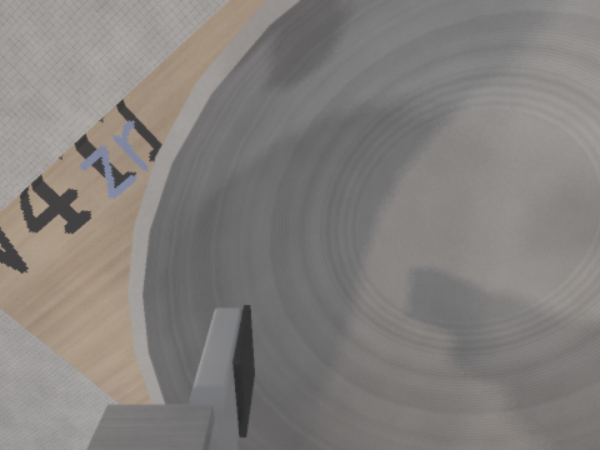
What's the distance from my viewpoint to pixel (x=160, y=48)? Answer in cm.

81.2

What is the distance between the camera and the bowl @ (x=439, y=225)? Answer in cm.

16.1

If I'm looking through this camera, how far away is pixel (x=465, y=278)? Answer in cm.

16.9

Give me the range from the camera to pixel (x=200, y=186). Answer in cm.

11.2

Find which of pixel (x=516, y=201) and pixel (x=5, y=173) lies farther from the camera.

pixel (x=5, y=173)

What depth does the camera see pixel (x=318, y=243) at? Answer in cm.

16.1

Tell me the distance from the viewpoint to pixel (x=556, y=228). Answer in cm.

16.0

